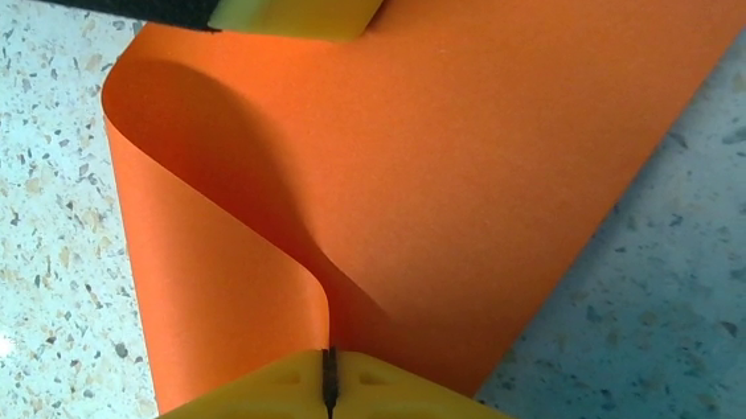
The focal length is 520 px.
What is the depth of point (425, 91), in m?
0.090
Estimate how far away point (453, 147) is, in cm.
8.9
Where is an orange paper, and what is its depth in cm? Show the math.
Position in the image: (389, 192)
Edge pixels: (111, 147), (676, 116)
Apparent span = √((676 - 111)² + (147 - 116)²) = 566 px
Real span ≈ 10.6 cm
Depth = focal length × real span / apparent span = 520 × 10.6 / 566 = 9.7 cm
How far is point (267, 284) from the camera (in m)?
0.103
